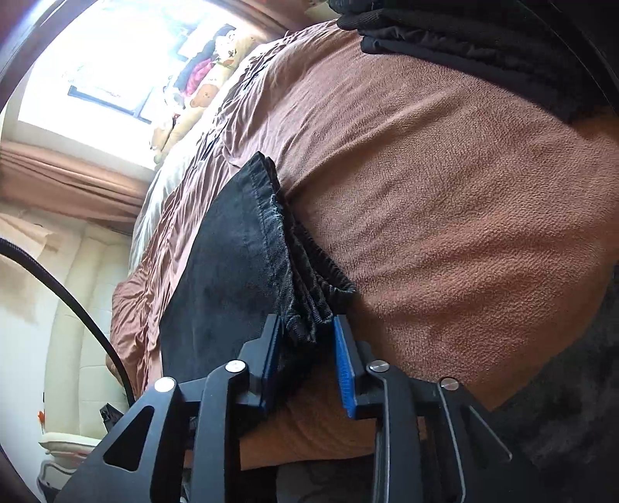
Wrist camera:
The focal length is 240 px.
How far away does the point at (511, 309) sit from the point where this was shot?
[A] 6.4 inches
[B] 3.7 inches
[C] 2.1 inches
B
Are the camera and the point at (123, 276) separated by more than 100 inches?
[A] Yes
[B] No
B
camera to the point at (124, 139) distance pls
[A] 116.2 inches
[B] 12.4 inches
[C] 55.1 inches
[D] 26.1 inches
C
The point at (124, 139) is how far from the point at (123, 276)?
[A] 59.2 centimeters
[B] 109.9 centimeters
B
